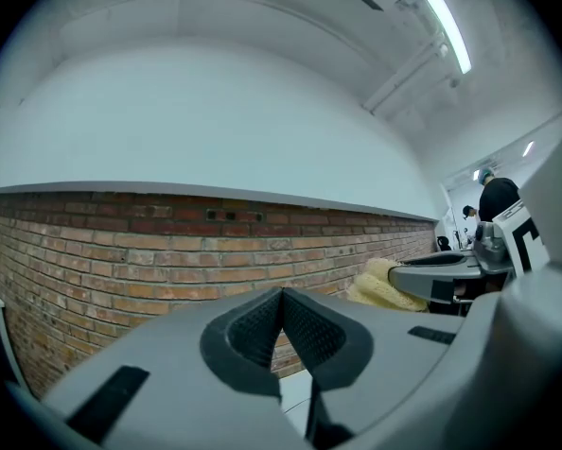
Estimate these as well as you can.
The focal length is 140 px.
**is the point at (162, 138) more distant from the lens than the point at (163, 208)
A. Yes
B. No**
B.

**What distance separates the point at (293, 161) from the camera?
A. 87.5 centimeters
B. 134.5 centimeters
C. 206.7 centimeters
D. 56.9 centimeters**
D.

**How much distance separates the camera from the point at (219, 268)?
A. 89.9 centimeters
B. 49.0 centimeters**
B.

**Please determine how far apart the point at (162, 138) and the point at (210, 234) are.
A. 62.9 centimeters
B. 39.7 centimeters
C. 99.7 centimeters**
B.

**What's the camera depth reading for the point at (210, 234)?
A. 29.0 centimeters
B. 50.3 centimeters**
B.

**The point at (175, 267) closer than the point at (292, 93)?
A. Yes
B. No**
A.

